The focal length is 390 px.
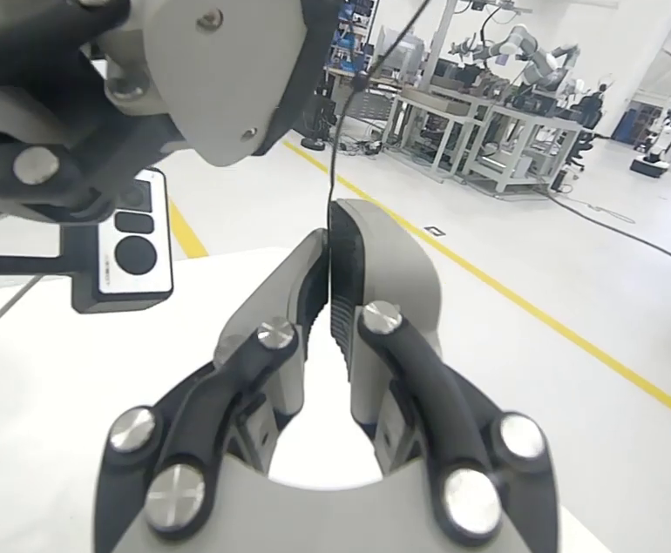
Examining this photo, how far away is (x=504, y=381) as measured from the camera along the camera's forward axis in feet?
5.467

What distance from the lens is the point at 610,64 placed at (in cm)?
640.5

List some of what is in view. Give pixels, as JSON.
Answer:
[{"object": "zip tie", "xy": [333, 176]}]

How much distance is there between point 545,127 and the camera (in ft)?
12.845

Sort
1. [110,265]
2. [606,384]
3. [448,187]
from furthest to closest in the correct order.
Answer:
[448,187], [606,384], [110,265]

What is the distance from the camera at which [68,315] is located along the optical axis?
47.2cm

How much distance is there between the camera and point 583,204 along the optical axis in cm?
437.4

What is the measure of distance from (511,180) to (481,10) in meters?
1.871

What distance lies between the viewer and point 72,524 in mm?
322

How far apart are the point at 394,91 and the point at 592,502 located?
3857 mm

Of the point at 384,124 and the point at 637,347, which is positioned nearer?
the point at 637,347

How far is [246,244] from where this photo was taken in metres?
2.019

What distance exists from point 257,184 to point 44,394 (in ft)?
8.001

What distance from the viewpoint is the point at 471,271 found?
7.884 feet

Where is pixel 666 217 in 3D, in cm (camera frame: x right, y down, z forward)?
(396.2, -75.2, 469.1)

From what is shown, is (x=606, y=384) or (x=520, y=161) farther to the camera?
(x=520, y=161)

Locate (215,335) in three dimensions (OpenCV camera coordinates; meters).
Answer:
(-0.157, 0.072, 0.517)

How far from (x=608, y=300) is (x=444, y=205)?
1323 millimetres
